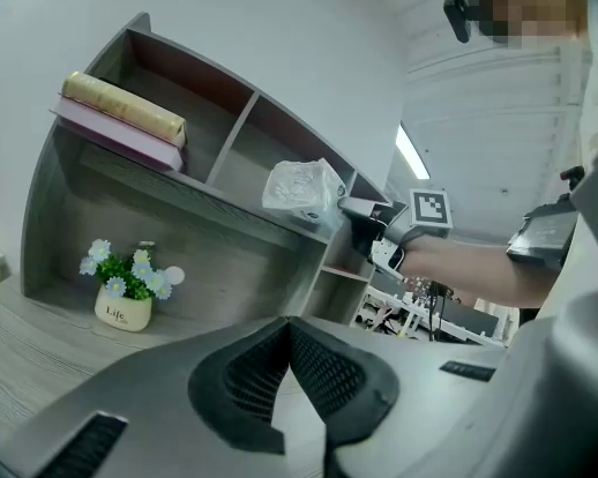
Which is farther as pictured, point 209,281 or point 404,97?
point 404,97

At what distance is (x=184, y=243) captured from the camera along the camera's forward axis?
1.219ft

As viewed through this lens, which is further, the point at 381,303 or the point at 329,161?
the point at 381,303

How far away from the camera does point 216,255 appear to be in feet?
1.384

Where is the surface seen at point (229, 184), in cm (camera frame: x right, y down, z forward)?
(-17.4, -13.6, 40.2)

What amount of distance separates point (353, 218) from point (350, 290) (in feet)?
1.299

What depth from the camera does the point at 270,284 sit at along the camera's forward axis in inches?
20.79

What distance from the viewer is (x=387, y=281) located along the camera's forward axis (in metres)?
2.423

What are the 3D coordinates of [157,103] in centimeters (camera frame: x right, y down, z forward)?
(-32.4, -30.9, 26.0)

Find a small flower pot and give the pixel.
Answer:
[128, 304]

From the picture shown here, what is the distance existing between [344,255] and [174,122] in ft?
2.152

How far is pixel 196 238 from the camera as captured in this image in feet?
1.267

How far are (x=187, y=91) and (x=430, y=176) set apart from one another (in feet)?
8.975

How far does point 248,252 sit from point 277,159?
0.889 ft

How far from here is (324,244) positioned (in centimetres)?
44.8

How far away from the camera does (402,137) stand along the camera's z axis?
156.9 centimetres

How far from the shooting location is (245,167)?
0.414 meters

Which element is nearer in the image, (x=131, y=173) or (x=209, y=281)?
(x=131, y=173)
